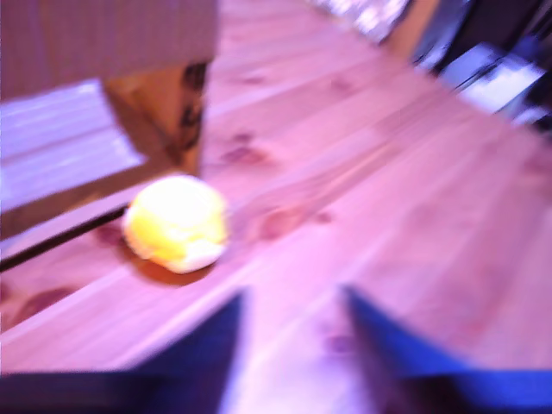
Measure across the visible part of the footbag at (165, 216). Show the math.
Physical size ≈ 5.7 cm
Endpoints: (133, 200), (224, 245)
Size in the image = √((224 - 133)² + (245 - 200)²) = 102 px
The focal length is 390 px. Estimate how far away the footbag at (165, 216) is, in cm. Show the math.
Distance from the camera = focal length · physical size / size in the image = 390 · 5.7 / 102 = 21.8 cm
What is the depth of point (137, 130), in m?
0.310
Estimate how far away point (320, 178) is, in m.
0.329
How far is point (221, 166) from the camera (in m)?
0.313
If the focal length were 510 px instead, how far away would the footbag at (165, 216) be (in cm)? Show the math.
Distance from the camera = focal length · physical size / size in the image = 510 · 5.7 / 102 = 28.5 cm
